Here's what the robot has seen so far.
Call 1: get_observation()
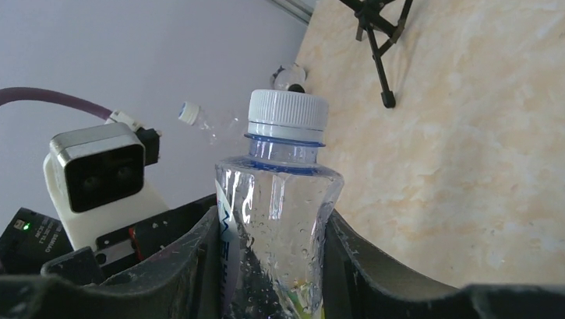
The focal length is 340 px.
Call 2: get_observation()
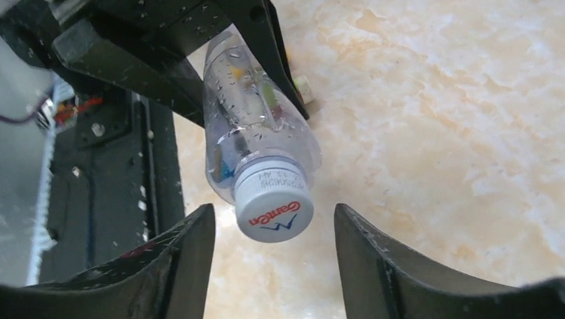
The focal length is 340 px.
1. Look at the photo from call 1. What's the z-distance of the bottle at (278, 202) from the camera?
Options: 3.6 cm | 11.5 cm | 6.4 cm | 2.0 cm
11.5 cm
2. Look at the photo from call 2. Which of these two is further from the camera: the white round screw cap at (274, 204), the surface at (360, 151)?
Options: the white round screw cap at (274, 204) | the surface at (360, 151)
the surface at (360, 151)
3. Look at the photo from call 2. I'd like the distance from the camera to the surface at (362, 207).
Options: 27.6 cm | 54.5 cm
27.6 cm
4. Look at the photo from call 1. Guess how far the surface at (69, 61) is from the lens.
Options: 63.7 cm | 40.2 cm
63.7 cm
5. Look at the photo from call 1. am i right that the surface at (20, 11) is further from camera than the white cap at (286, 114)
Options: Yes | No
Yes
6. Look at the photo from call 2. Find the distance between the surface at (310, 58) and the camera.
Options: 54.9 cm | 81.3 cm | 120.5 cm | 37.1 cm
37.1 cm
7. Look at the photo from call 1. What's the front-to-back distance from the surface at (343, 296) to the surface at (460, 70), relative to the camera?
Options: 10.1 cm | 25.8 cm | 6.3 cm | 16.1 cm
25.8 cm
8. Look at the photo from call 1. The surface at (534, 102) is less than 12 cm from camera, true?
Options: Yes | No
No
